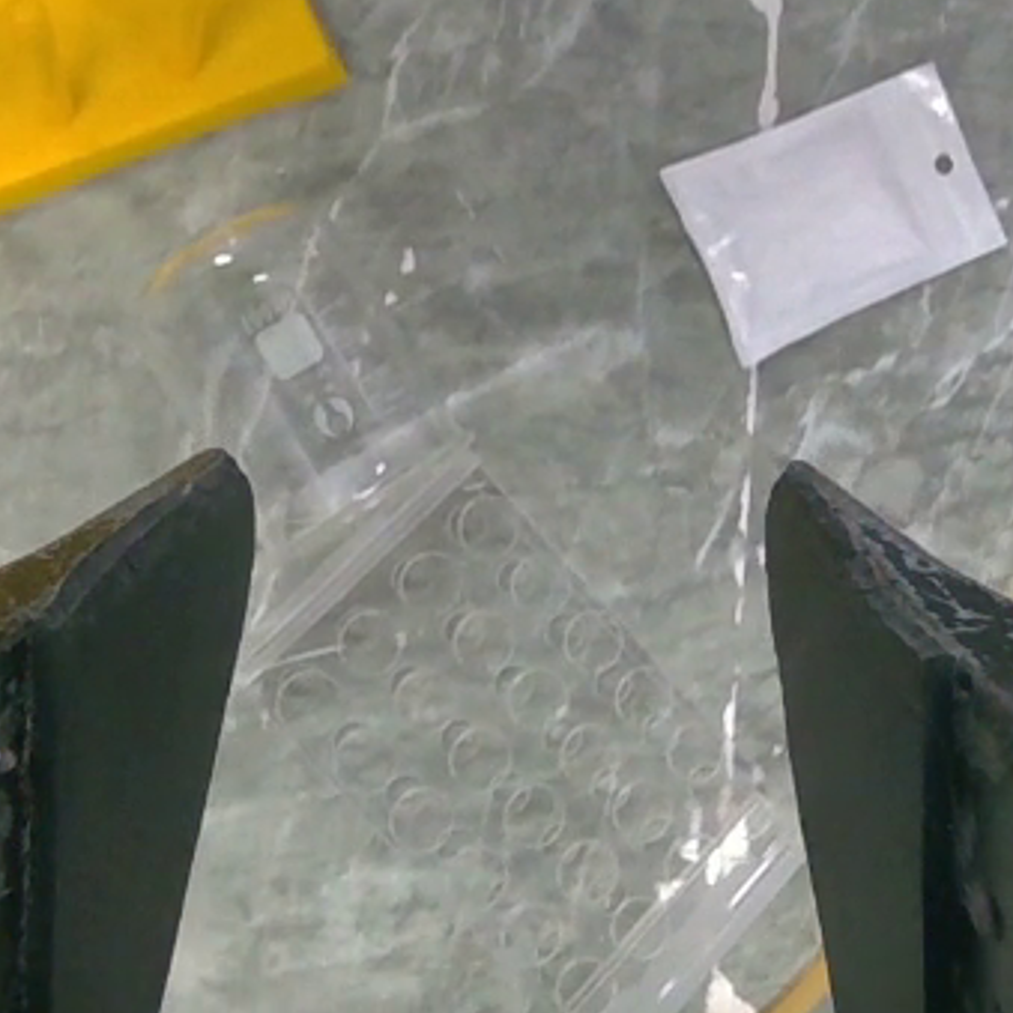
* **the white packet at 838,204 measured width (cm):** 5.6
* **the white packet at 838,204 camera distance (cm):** 37.1
